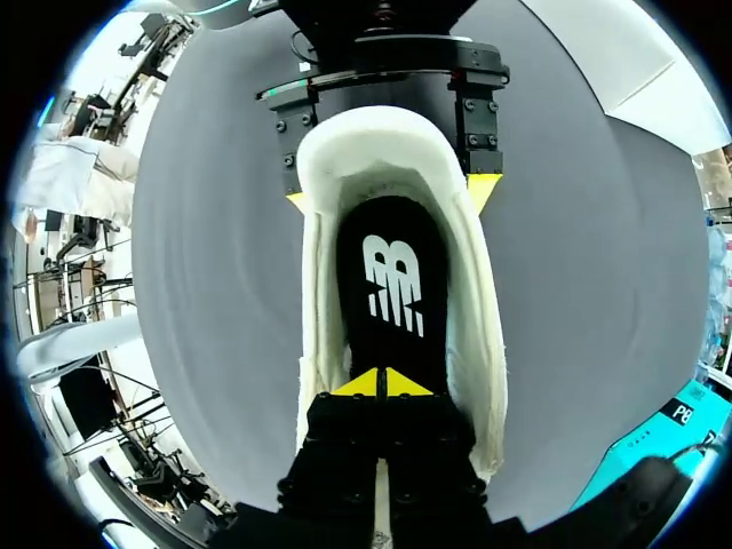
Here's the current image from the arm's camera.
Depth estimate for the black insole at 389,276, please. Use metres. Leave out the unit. 0.127
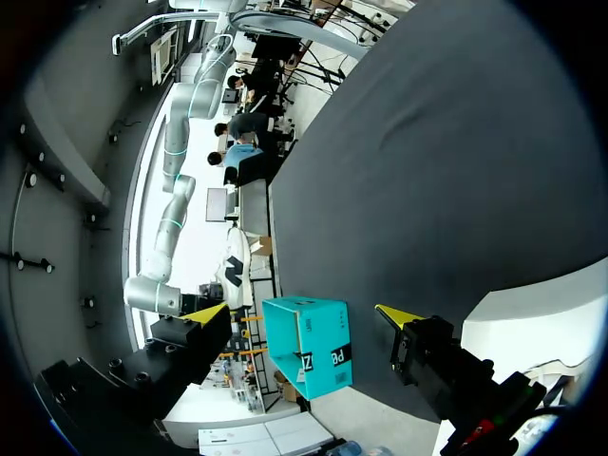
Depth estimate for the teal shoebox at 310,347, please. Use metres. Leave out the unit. 0.468
